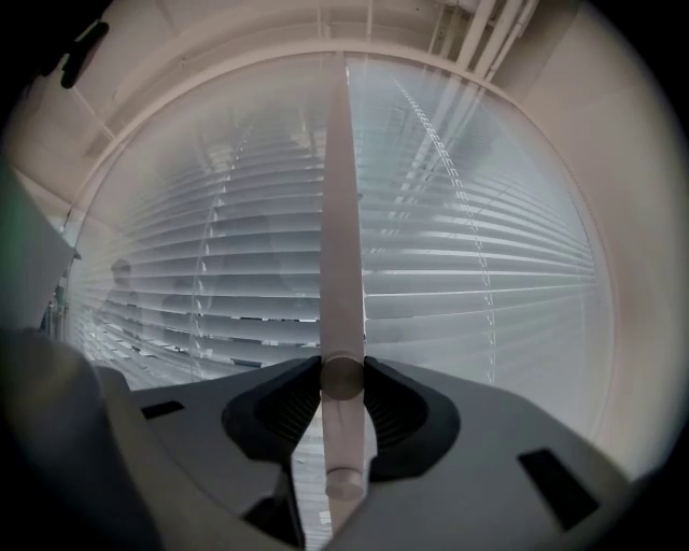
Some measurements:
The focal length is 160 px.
The actual distance between the spot at pixel <418, 284> and the wand @ <342, 259> is close to 0.075 m.
The spot at pixel <310, 127> lies at roughly 0.199 m from the camera.
In this image, the depth of the spot at pixel <272, 150> is roughly 0.188 m.
The distance of the spot at pixel <310, 127> from the spot at pixel <360, 181> is about 0.146 m.
Measured from the camera, the spot at pixel <443, 224> sits behind the wand @ <342, 259> by 0.036 m.
From where the picture was taken, the spot at pixel <381, 323> is about 0.135 m away.
The distance from the camera to the spot at pixel <360, 181> is 0.172 m.
